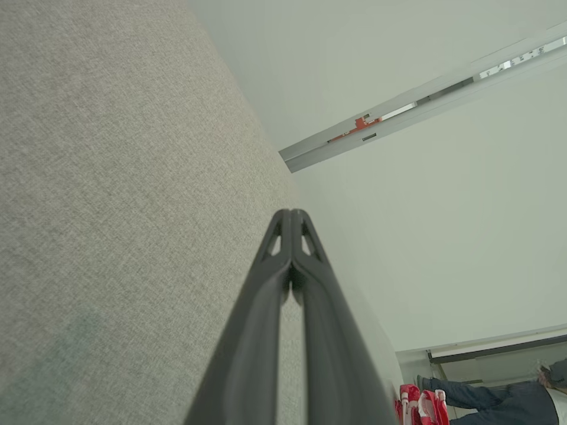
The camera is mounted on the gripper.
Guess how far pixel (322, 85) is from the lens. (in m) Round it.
0.66 m
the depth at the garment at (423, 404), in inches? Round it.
20 in
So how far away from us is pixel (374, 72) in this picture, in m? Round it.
0.63 m
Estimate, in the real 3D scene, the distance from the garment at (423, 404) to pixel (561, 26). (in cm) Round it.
77 cm
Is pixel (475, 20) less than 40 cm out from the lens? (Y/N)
N
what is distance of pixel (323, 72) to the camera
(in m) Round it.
0.65 m
